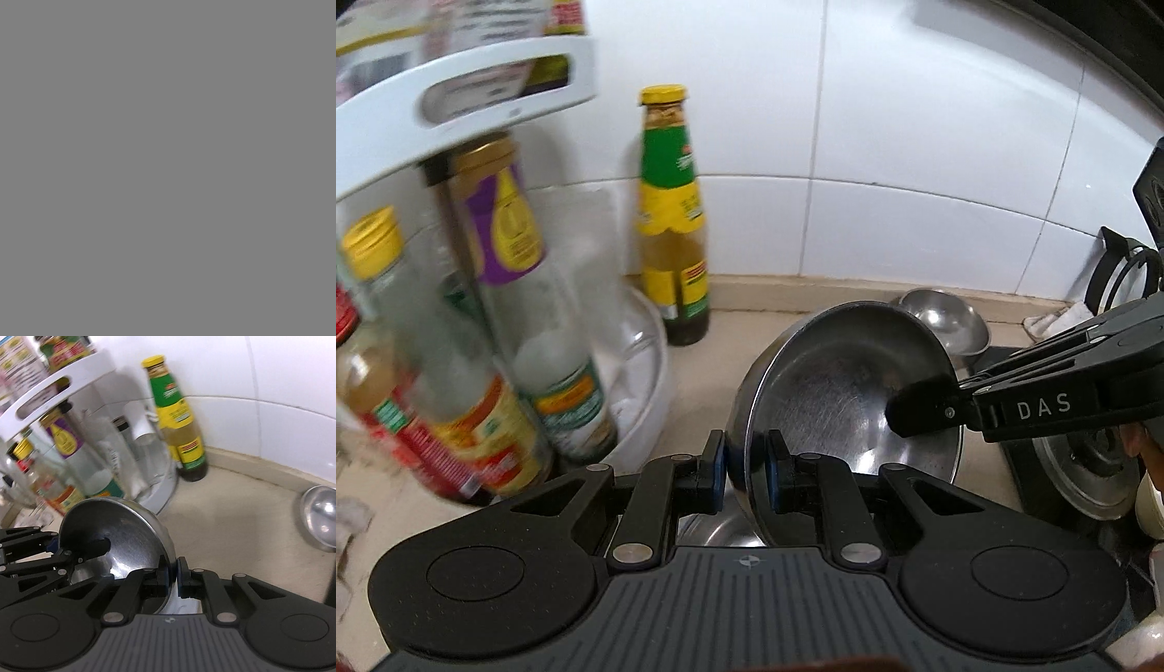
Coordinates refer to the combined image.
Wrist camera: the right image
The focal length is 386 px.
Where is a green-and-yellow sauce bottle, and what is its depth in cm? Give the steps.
Location: (673, 223)
Opposite edges: (636, 217), (704, 213)
Span in pixels = sqrt((704 - 636)^2 + (217 - 213)^2) = 68 px
Actual span ≈ 6.1 cm
Distance = focal length * actual span / span in pixels = 386 * 6.1 / 68 = 34.6 cm
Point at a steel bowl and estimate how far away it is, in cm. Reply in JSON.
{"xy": [844, 393], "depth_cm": 17.2}
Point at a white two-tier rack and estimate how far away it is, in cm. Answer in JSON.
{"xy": [521, 108], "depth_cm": 12.6}
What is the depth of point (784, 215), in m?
0.404
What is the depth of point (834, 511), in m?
0.073
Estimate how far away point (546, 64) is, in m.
0.133
